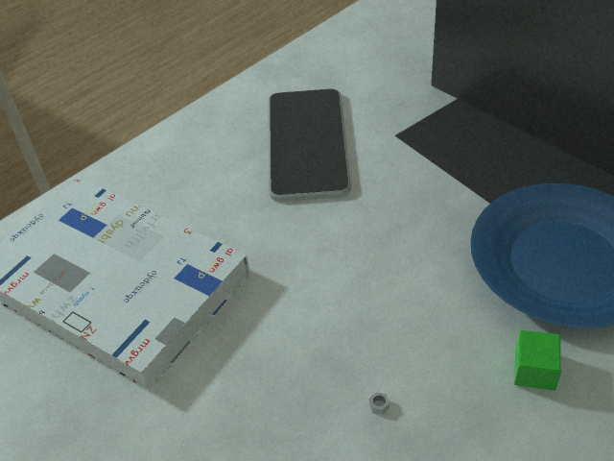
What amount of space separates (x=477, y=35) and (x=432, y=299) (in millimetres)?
259

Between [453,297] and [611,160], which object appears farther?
[611,160]

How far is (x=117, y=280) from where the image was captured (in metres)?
0.617

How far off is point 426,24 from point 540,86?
0.720 feet

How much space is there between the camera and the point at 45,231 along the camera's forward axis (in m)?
0.659

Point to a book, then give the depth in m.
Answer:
(116, 279), 0.618 m

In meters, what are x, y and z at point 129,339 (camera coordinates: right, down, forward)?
(-0.130, 0.080, 0.578)

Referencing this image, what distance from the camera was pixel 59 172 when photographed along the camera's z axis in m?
2.092

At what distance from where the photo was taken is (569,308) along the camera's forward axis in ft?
1.930

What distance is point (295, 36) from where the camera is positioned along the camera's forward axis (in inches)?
96.69

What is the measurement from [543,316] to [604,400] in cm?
7.1

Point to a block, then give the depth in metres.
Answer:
(537, 360), 0.543 metres

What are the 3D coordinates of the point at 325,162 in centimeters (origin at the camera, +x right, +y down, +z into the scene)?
(1.7, -6.2, 72.0)

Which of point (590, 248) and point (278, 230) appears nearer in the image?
point (590, 248)

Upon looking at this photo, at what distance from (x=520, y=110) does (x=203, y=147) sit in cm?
30.0

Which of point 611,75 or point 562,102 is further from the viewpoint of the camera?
point 562,102

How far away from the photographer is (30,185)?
2.063 m

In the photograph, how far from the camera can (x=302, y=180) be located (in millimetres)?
706

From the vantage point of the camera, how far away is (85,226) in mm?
661
